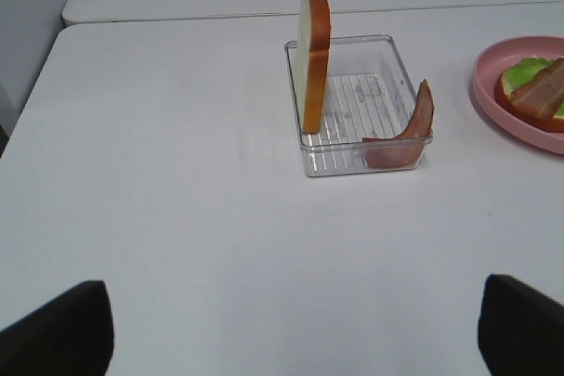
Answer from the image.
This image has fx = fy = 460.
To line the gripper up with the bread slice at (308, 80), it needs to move 0.8 in right.
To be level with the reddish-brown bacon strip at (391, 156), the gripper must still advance 13.9 in.
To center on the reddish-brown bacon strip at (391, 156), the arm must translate right.
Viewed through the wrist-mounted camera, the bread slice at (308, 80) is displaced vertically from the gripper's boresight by 0.4 in up.
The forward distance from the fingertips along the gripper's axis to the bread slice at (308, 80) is 15.0 in.
